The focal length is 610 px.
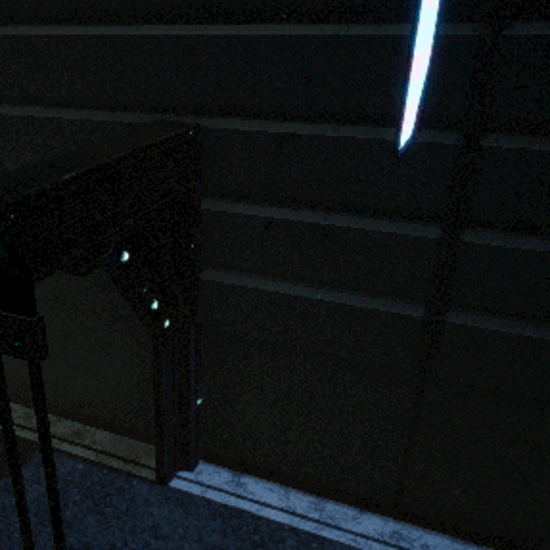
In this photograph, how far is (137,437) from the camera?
9433mm

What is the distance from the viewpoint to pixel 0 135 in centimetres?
802

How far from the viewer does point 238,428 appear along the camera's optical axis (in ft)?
29.0

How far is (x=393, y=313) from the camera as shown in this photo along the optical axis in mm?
7278

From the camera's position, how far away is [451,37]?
618 centimetres

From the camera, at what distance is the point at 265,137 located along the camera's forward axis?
6995mm

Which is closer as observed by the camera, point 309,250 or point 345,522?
point 309,250

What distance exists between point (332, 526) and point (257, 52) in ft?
19.3

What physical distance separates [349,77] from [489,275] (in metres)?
2.46

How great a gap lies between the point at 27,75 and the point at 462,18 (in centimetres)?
496

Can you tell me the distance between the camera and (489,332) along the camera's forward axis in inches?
277

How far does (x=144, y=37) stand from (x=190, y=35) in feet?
1.86

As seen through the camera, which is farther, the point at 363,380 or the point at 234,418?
the point at 234,418

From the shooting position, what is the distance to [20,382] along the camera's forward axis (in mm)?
9985

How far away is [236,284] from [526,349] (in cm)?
326

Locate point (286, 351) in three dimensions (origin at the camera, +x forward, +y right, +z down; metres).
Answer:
(8.13, 0.12, 1.03)

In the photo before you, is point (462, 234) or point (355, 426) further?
point (355, 426)

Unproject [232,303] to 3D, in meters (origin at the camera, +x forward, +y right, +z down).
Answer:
(7.87, -0.57, 0.39)

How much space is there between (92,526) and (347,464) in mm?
3562

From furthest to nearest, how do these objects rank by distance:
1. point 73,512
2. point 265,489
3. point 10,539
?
point 265,489 → point 73,512 → point 10,539

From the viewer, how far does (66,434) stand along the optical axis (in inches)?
368

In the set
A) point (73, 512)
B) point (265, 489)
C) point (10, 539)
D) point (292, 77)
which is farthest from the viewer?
point (265, 489)

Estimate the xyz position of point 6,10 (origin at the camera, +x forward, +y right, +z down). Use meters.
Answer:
(7.60, -3.39, -3.31)
